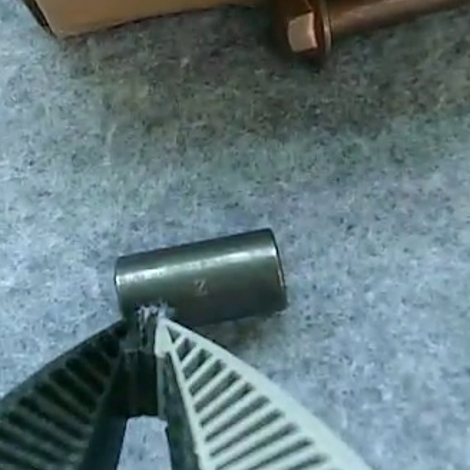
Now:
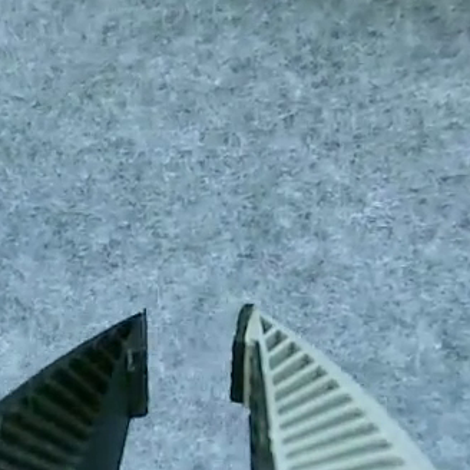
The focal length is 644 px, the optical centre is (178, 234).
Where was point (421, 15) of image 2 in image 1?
[222, 202]
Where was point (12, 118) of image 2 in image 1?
out of view
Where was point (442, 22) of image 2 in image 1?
[243, 207]
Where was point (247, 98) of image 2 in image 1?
[47, 297]
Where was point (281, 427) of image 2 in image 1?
on the gripper
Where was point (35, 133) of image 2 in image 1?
out of view
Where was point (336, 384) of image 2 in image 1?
on the gripper
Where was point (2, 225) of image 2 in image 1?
out of view
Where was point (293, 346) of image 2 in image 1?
on the gripper
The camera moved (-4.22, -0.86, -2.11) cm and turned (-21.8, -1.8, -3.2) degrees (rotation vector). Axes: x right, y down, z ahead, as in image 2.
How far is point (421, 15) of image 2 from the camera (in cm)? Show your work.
Same point in image 1: (222, 202)
Lens distortion: small
Without the rotation = (222, 202) rotated by (21.8, 1.8, 3.2) degrees = (257, -58)
Disparity in x = 257 − 421 = -164 px
Pixels from centre = 257 − 178 = 79 px
Depth = (focal length × move right − pixels from centre × move ahead) / disparity = (644 × (-4.22) − 79 × (-2.11)) / (-164) = (-2717.68 − (-166.69)) / (-164) = -2550.99 / (-164) = 15.6 cm
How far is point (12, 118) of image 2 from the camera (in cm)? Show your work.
Same point in image 1: out of view, so can't triangulate
Depth ≈ 17.2 cm
